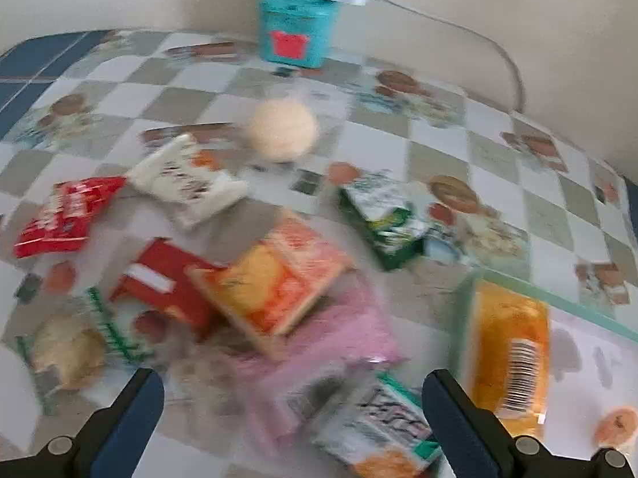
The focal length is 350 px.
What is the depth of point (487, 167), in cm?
31.1
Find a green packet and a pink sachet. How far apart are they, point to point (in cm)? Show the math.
Green packet: at (373, 424), depth ≈ 16.1 cm
Pink sachet: at (280, 396), depth ≈ 17.8 cm
Gap in the image plane ≈ 4.7 cm
Depth gap = 17.8 − 16.1 = 1.7 cm
Straight-line distance = √(gap in the image plane² + depth gap²) = √(4.7² + 1.7²) = 5.0 cm
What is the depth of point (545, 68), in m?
0.30
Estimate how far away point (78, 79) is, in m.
0.34
